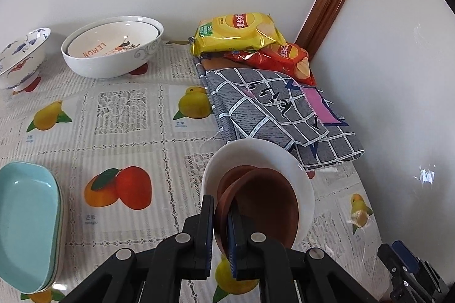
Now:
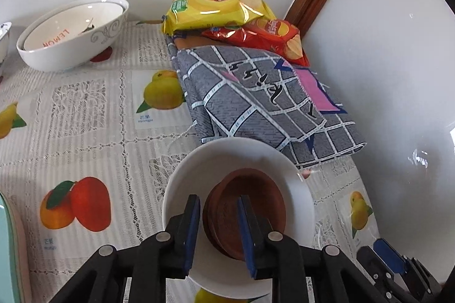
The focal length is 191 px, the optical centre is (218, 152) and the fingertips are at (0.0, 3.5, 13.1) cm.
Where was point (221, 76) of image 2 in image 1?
[242, 93]
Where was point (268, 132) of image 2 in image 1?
[278, 136]
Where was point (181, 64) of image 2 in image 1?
[210, 82]
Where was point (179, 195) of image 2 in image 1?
[209, 184]
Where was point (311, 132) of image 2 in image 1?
[314, 140]
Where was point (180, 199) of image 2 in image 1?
[209, 187]
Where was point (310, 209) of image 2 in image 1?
[313, 204]
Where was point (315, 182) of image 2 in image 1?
[318, 182]
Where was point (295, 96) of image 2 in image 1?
[302, 110]
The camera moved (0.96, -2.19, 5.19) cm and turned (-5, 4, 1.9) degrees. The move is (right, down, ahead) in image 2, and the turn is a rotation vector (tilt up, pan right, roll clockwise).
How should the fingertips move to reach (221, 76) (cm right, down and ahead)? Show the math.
In image 1: (242, 93)
Lens distortion: small
Corrected for the turn = (242, 93) rotated by (5, -4, -1.9) degrees = (227, 74)
Shift in x = 227 - 221 = 6 px, too small to triangulate
Estimated depth ≈ 18.4 cm
Right of the camera ≈ 0.3 cm
Down from the camera ≈ -7.8 cm
Offset = (right, down, depth) - fingertips = (0.3, -7.8, 18.4) - (0.0, 3.5, 13.1) = (0.3, -11.3, 5.3) cm
Would the fingertips close on that exact spot? no
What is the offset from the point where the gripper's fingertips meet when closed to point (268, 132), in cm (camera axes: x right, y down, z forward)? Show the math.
In image 1: (278, 136)
Lens distortion: too large to triangulate
Estimated depth ≈ 15.5 cm
Right of the camera ≈ 4.2 cm
Down from the camera ≈ -1.7 cm
Offset = (right, down, depth) - fingertips = (4.2, -1.7, 15.5) - (0.0, 3.5, 13.1) = (4.2, -5.2, 2.4) cm
Would the fingertips close on that exact spot? no
